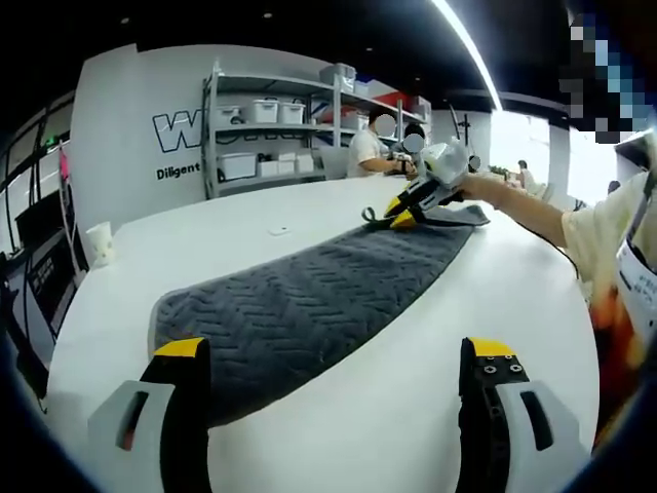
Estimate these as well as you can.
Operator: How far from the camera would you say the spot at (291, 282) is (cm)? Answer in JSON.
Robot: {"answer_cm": 24.4}
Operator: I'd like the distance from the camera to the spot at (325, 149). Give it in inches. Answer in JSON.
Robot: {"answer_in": 67.5}
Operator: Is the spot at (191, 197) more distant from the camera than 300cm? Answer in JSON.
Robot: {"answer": false}
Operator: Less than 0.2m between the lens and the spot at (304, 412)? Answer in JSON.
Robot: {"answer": true}
